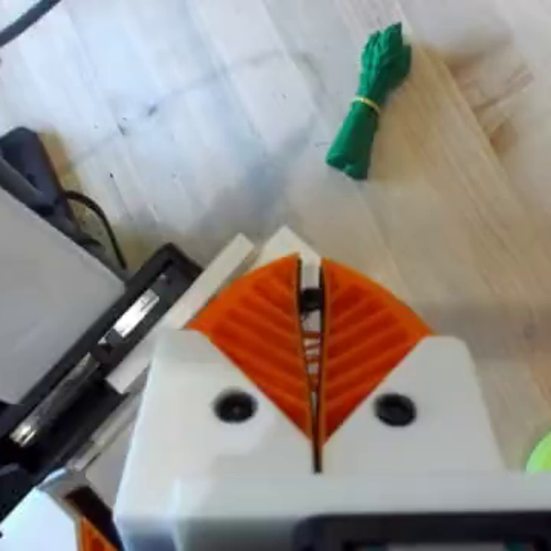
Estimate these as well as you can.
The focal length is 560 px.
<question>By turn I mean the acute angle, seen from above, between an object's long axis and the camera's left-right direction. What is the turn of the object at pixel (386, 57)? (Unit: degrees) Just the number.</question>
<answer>71</answer>
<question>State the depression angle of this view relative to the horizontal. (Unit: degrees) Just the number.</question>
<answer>79</answer>
